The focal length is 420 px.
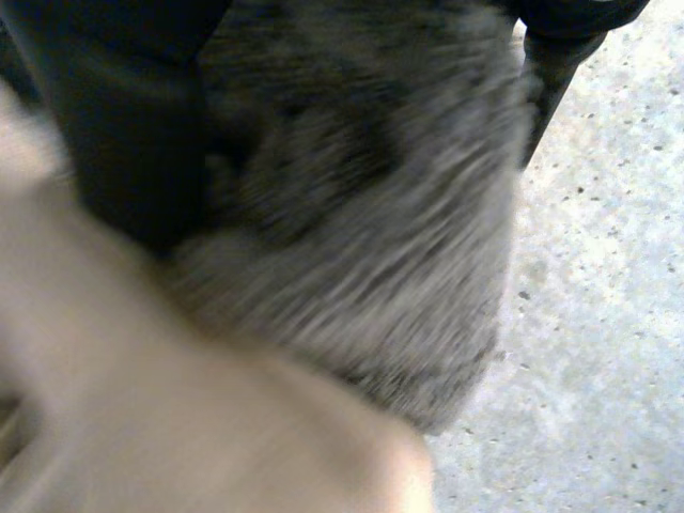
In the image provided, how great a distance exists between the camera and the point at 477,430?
474mm

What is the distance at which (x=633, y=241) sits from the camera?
488 mm

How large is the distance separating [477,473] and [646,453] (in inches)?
7.52

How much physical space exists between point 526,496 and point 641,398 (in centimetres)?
17.2

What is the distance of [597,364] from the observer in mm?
477

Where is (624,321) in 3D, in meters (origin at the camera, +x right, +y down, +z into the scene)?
(0.330, 0.078, 0.481)

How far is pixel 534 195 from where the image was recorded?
19.47 inches

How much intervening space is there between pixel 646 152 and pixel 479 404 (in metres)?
0.359

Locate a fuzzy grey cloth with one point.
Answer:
(363, 236)

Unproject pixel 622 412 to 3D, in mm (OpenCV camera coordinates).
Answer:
(322, 180, 473)

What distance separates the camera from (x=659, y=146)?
19.58 inches

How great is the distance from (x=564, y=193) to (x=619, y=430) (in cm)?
27.6

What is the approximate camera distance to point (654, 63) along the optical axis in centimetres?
50.6

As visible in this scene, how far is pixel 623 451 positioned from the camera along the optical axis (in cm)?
46.9

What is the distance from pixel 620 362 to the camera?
477 mm
